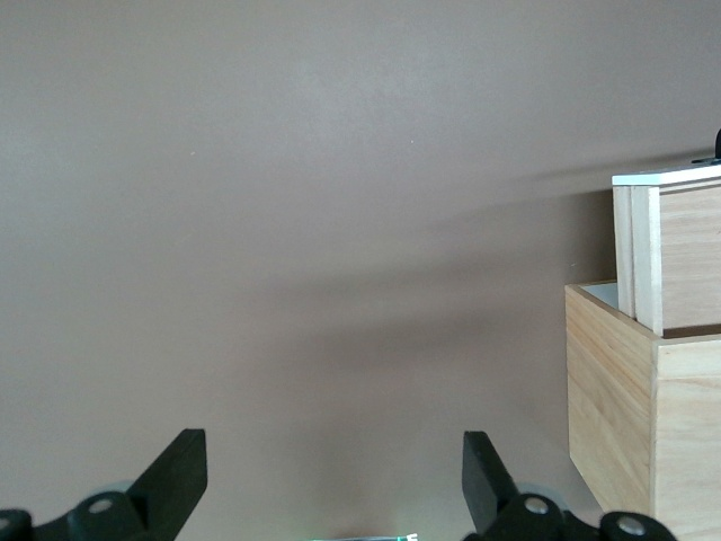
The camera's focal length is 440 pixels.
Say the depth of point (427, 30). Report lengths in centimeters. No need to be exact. 49 centimeters.
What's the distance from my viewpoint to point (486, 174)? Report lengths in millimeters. 522 millimeters.
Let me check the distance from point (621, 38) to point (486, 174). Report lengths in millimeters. 202 millimeters.
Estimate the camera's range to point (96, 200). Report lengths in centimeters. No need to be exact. 55 centimeters.
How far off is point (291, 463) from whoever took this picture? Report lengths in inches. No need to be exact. 25 inches.
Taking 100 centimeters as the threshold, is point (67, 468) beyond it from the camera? No.
